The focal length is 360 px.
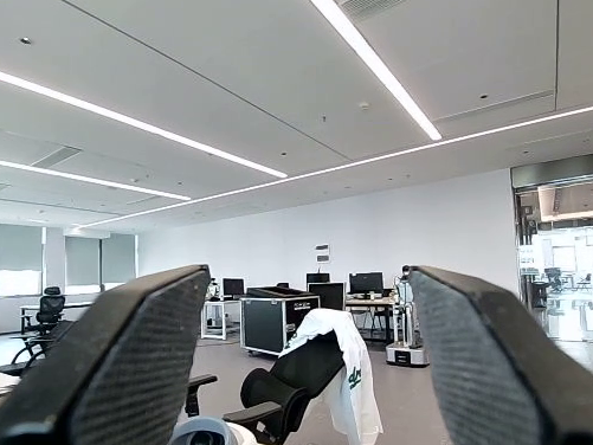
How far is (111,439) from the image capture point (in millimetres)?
56

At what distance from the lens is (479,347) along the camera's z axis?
6.2 cm

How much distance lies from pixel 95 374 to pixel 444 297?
66 millimetres

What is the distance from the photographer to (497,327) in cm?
6.0

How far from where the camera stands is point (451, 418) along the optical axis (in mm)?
72

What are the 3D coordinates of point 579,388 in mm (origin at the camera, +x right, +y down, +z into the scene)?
(41, 24, 49)

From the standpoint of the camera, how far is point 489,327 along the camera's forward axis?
6.1cm

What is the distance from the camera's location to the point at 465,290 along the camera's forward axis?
0.226 feet

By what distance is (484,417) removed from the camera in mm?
60

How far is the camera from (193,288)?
85 millimetres

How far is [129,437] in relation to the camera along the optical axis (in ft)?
0.199

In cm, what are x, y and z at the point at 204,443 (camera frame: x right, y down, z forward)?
(-19.3, 46.0, 71.9)

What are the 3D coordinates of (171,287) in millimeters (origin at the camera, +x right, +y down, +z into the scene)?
(-27, 14, 76)
